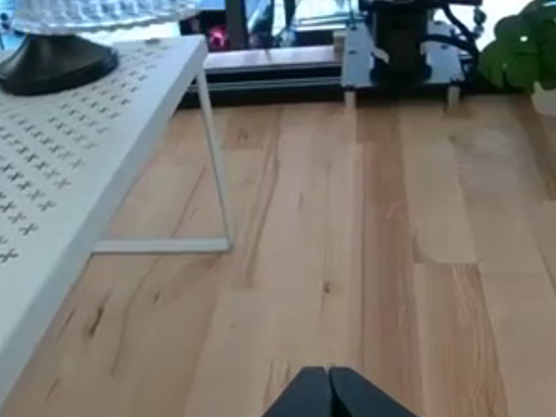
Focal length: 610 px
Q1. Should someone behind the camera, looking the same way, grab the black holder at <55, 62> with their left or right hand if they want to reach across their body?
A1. right

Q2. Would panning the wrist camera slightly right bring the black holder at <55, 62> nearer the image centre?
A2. no

